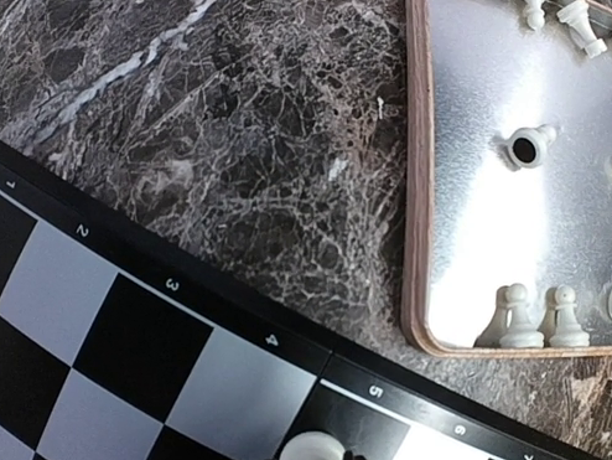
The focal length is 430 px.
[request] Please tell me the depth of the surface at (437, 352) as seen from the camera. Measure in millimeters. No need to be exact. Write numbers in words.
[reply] one hundred twenty-four millimetres
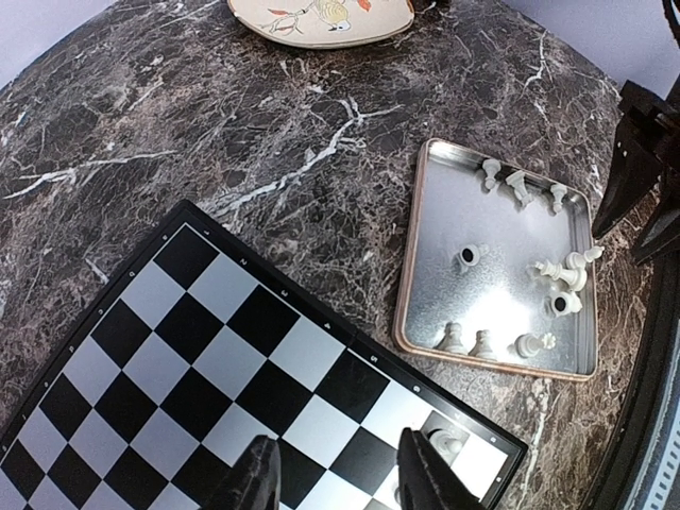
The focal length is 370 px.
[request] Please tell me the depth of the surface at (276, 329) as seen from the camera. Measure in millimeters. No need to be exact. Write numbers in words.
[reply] two hundred five millimetres
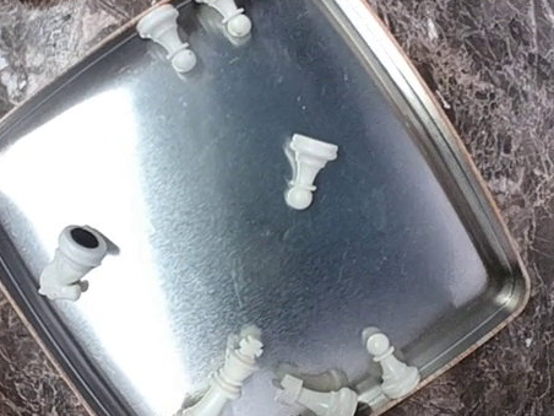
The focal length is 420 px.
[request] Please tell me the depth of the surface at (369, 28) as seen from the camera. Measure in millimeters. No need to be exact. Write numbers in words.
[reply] one hundred forty-three millimetres
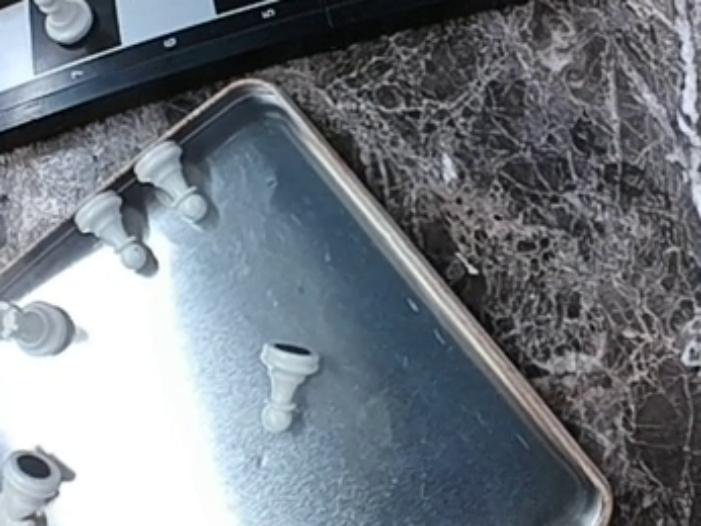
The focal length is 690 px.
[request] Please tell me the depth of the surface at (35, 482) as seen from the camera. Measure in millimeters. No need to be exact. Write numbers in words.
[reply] one hundred eighty-one millimetres
